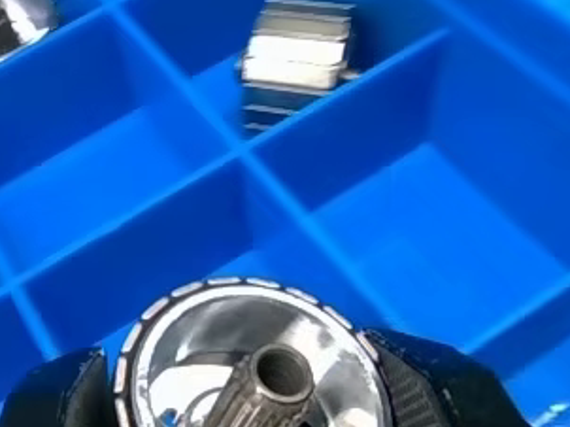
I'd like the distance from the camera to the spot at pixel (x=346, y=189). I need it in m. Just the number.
0.183
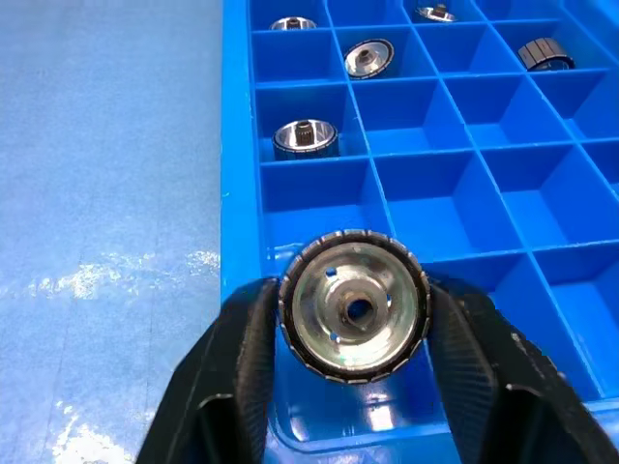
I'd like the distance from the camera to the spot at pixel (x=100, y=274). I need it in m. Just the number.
0.180
